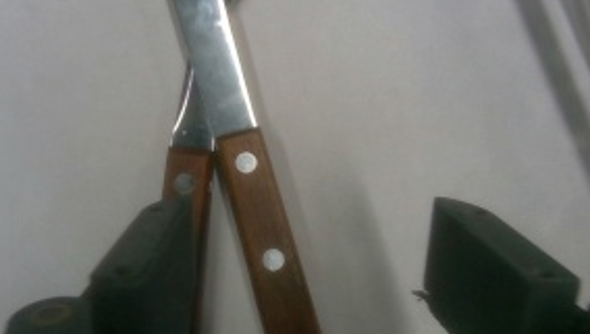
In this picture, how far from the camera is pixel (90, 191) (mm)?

around 131 millimeters

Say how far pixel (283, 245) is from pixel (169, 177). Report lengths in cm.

around 3.7 centimeters

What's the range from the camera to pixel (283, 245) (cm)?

around 11.9 centimeters

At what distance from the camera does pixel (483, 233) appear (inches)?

around 3.3 inches

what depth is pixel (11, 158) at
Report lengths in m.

around 0.132 meters

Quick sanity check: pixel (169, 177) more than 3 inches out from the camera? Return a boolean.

true

